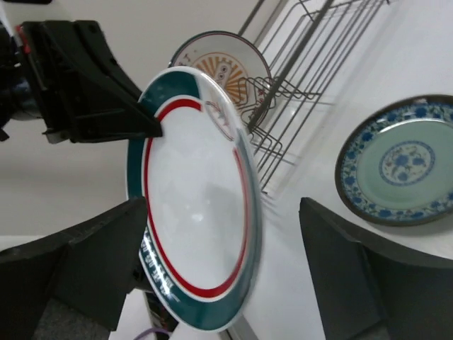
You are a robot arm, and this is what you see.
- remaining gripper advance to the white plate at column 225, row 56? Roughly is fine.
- ~395 millimeters.
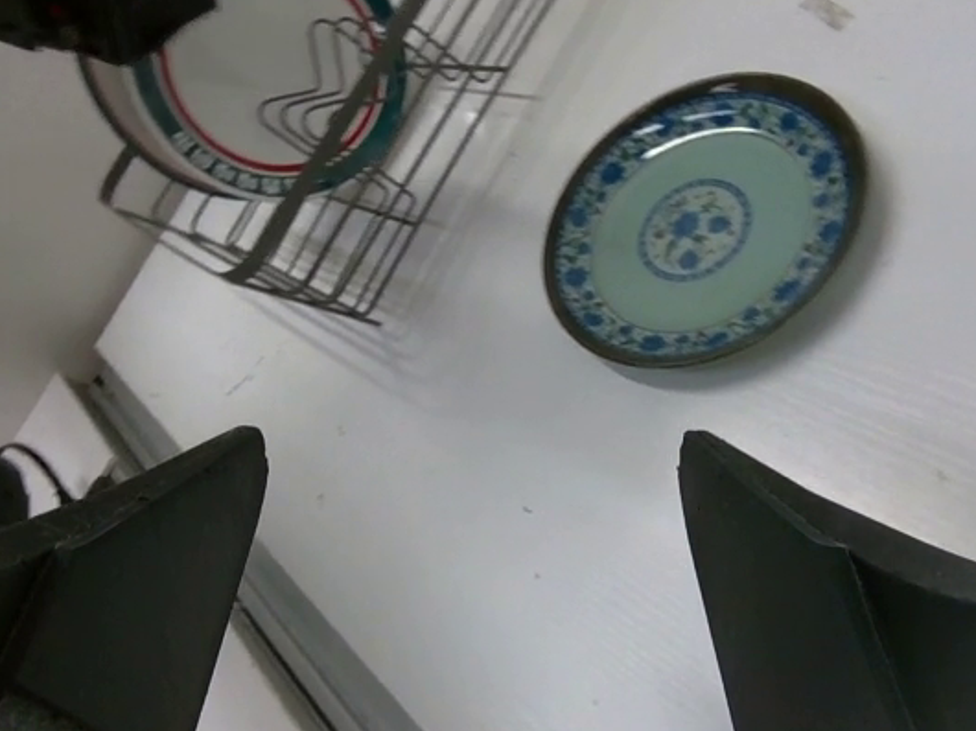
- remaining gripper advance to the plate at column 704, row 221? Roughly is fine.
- ~180 millimeters.
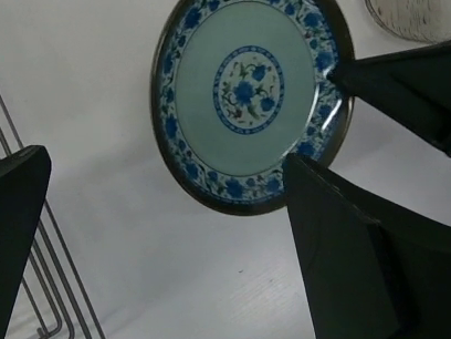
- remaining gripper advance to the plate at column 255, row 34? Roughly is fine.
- ~116 millimeters.
